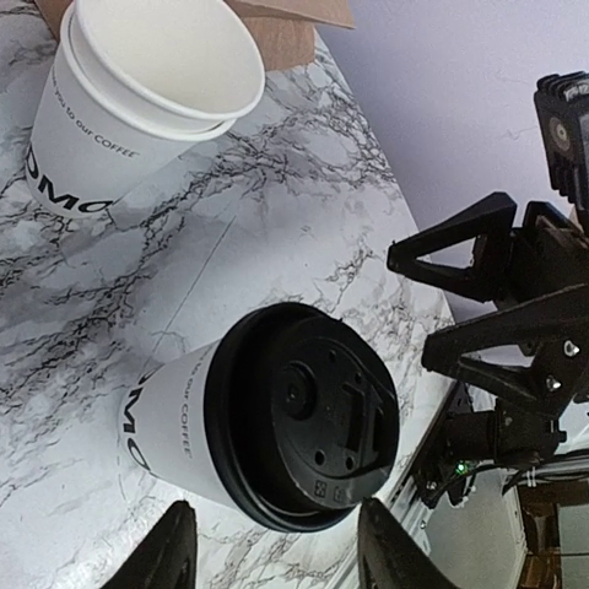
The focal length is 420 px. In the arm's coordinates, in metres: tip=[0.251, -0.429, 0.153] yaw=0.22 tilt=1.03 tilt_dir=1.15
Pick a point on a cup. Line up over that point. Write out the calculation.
Cup: at (271, 422)
Spot straight below the gripper: (85, 471)
Offset right in the picture: about 0.014 m
Offset up in the picture: about 0.026 m
Picture right, in the arm's axes = (cos(yaw), sin(yaw)) = (cos(0.22), sin(0.22)) = (0.976, 0.218)
Picture up, in the arm's axes = (-sin(yaw), cos(yaw)) = (-0.218, 0.976)
Move = offset right * picture right + offset up * picture up = 0.014 * (0.976, 0.218) + 0.026 * (-0.218, 0.976) = (0.008, 0.028) m
Target = tip + move = (0.251, -0.429) + (0.008, 0.028) = (0.259, -0.401) m
Distance to move = sqrt(0.008^2 + 0.028^2) = 0.029 m
Already lined up (within 0.02 m)? 0.029 >= 0.02, so no
